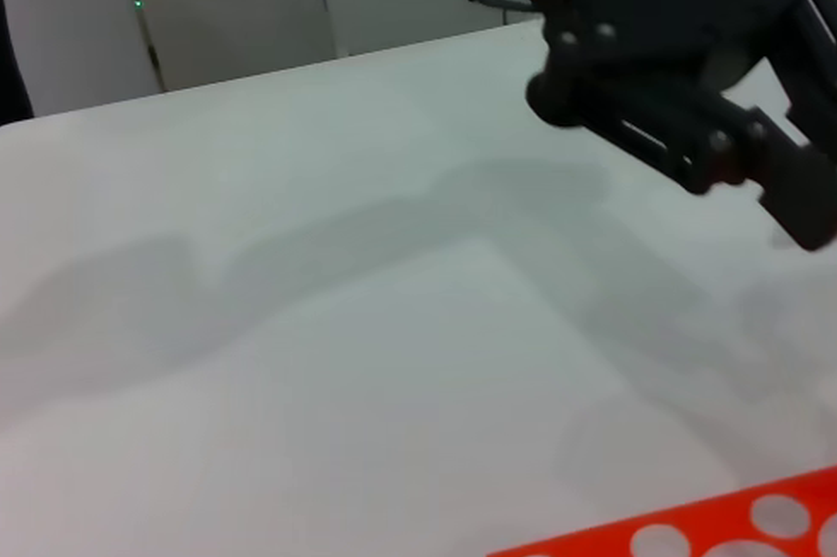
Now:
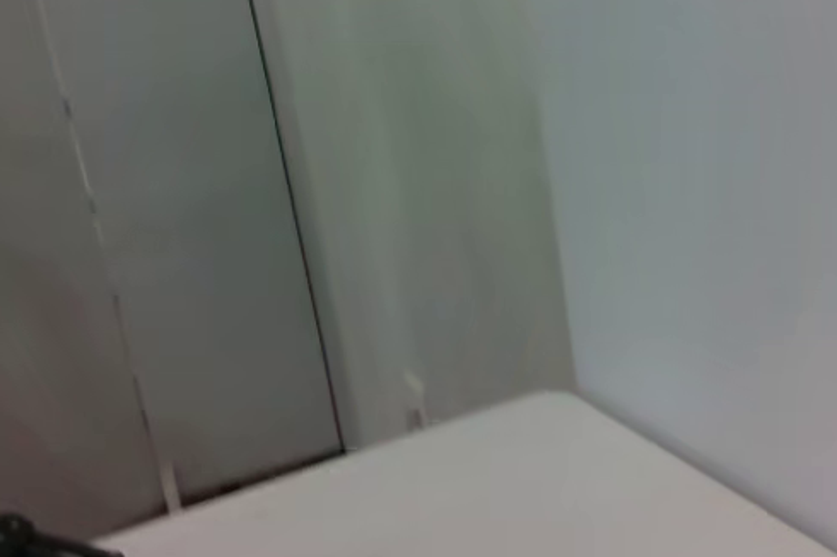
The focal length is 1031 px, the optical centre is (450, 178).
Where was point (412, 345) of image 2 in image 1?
out of view
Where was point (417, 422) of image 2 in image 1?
hidden
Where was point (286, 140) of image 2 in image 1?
out of view
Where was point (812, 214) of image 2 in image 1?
out of view
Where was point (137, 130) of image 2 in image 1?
out of view
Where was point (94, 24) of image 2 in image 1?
out of view
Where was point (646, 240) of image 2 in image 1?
out of view
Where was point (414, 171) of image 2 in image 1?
out of view
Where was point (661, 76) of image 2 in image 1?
out of view
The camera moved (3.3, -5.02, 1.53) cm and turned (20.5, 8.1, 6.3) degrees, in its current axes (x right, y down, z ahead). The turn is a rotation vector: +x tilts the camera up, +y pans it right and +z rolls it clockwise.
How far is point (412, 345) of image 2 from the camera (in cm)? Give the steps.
Same point in image 1: out of view, so can't triangulate
Depth ≈ 132.2 cm
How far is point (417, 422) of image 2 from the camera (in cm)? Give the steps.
Same point in image 1: hidden, so can't triangulate
Depth ≈ 137.1 cm
